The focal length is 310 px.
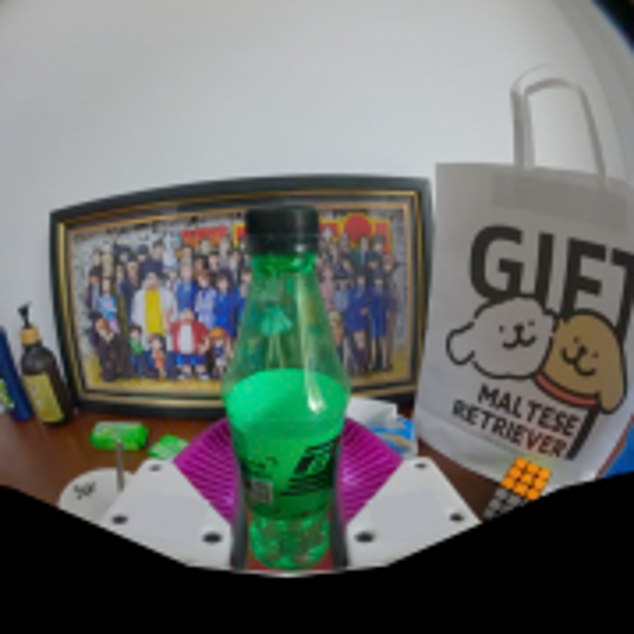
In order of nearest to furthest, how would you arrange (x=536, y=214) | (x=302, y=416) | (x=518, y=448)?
(x=302, y=416)
(x=536, y=214)
(x=518, y=448)

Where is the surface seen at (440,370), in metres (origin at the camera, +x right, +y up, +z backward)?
(0.150, -0.065, -0.350)

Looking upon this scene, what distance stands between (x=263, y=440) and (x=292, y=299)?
4.9cm

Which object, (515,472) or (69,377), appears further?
(69,377)

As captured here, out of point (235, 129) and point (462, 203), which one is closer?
point (462, 203)

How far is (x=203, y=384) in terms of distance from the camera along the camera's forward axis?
44.1 centimetres

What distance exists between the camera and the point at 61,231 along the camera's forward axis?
1.177 feet

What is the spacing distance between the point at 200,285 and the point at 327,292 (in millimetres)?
184

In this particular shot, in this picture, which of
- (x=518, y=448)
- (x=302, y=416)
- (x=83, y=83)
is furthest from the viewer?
(x=83, y=83)

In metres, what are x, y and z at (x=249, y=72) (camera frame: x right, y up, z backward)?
(-0.100, 0.397, -0.378)

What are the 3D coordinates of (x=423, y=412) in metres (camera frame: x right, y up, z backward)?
(0.142, -0.127, -0.381)

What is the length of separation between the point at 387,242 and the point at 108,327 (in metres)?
0.458

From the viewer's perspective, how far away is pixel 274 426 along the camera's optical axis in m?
0.097

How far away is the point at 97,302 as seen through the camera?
0.403 metres

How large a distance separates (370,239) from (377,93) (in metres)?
0.259

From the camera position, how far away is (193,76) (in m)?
0.365

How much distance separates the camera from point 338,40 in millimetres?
373

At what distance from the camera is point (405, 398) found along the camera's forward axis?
0.469 meters

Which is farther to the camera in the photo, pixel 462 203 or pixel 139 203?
pixel 139 203

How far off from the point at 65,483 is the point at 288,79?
0.693 metres

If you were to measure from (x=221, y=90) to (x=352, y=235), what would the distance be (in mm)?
322

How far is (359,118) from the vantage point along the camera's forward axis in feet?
1.394

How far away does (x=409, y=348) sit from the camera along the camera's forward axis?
47.2cm
